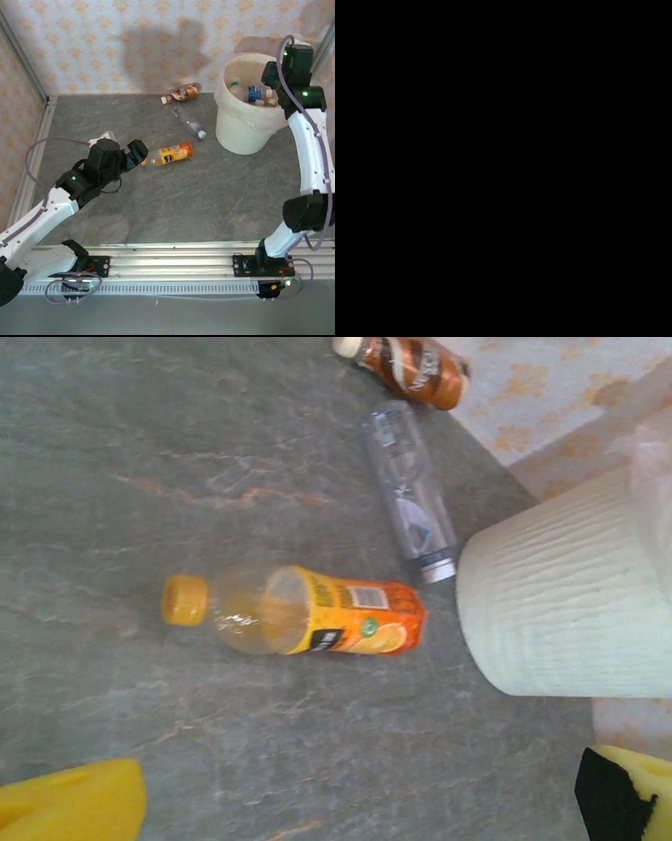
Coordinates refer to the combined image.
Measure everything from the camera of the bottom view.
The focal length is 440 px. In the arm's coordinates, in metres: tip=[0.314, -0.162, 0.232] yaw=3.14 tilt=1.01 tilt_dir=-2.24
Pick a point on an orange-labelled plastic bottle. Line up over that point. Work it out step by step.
Orange-labelled plastic bottle: at (304, 612)
Spot straight below the gripper: (91, 750)
Error right in the picture ≈ 0.099 m
Error up in the picture ≈ 0.085 m
Picture right, in the arm's axes = (cos(yaw), sin(yaw)) = (cos(3.14), sin(3.14)) = (-1.000, 0.002)
Picture up, in the arm's axes = (-sin(yaw), cos(yaw)) = (-0.002, -1.000)
Move = error right * picture right + error up * picture up = 0.099 * (-1.000, 0.002) + 0.085 * (-0.002, -1.000) = (-0.099, -0.085) m
New position = tip + move = (0.314, -0.162) + (-0.099, -0.085) = (0.215, -0.247) m
Distance to move = sqrt((-0.099)^2 + (-0.085)^2) = 0.130 m
Lined up before moving (within 0.02 m)? 0.130 >= 0.02, so no
